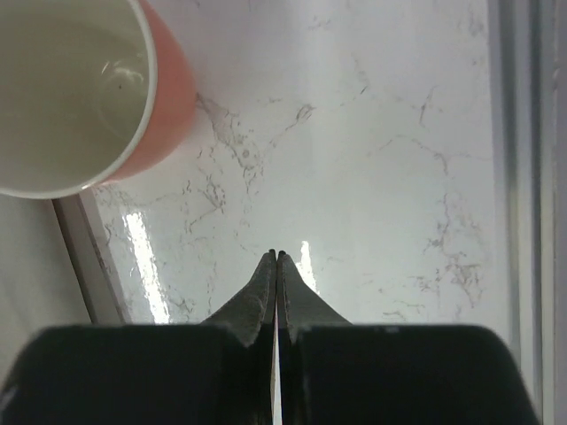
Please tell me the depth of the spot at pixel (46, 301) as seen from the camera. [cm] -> 21.9 centimetres
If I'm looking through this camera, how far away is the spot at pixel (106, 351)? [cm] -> 3.2 centimetres
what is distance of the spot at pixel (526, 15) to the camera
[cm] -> 21.4 centimetres
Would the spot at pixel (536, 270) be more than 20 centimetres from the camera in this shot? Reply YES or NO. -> YES
